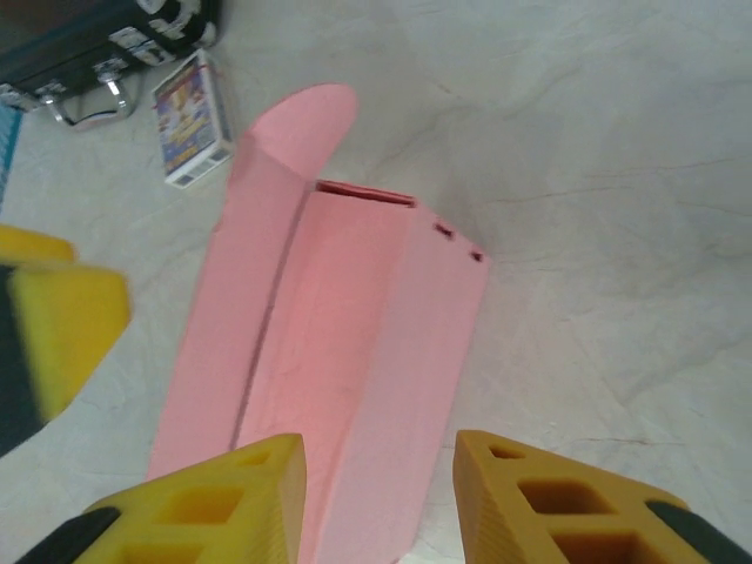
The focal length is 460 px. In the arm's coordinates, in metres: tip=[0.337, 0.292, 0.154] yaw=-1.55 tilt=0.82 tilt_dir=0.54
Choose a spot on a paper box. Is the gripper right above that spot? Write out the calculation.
Paper box: at (342, 354)
Going straight down, the gripper lands at: (520, 418)
Gap right in the picture ≈ -0.032 m
Gap up in the picture ≈ 0.025 m
Picture right, in the arm's axes = (cos(yaw), sin(yaw)) = (cos(-1.55), sin(-1.55)) = (0.021, -1.000)
Picture up, in the arm's axes = (-sin(yaw), cos(yaw)) = (1.000, 0.021)
Move = gap right × picture right + gap up × picture up = -0.032 × (0.021, -1.000) + 0.025 × (1.000, 0.021) = (0.024, 0.033) m
Target = tip + move = (0.337, 0.292) + (0.024, 0.033) = (0.361, 0.325) m
Length of the move = √(0.024² + 0.033²) = 0.041 m
Lined up (within 0.02 m)? 0.041 ≥ 0.02, so no
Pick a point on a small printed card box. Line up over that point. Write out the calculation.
Small printed card box: at (189, 118)
Going straight down, the gripper lands at: (520, 418)
Gap right in the picture ≈ -0.215 m
Gap up in the picture ≈ 0.212 m
Picture right, in the arm's axes = (cos(yaw), sin(yaw)) = (cos(-1.55), sin(-1.55)) = (0.021, -1.000)
Picture up, in the arm's axes = (-sin(yaw), cos(yaw)) = (1.000, 0.021)
Move = gap right × picture right + gap up × picture up = -0.215 × (0.021, -1.000) + 0.212 × (1.000, 0.021) = (0.207, 0.219) m
Target = tip + move = (0.337, 0.292) + (0.207, 0.219) = (0.544, 0.511) m
Length of the move = √(0.207² + 0.219²) = 0.301 m
Lined up before the move (within 0.02 m)? 0.301 ≥ 0.02, so no
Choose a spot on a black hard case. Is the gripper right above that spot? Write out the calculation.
Black hard case: at (95, 48)
Going straight down, the gripper lands at: (520, 418)
Gap right in the picture ≈ -0.297 m
Gap up in the picture ≈ 0.285 m
Picture right, in the arm's axes = (cos(yaw), sin(yaw)) = (cos(-1.55), sin(-1.55)) = (0.021, -1.000)
Picture up, in the arm's axes = (-sin(yaw), cos(yaw)) = (1.000, 0.021)
Move = gap right × picture right + gap up × picture up = -0.297 × (0.021, -1.000) + 0.285 × (1.000, 0.021) = (0.279, 0.303) m
Target = tip + move = (0.337, 0.292) + (0.279, 0.303) = (0.616, 0.595) m
Length of the move = √(0.279² + 0.303²) = 0.412 m
Lined up (within 0.02 m)? 0.412 ≥ 0.02, so no
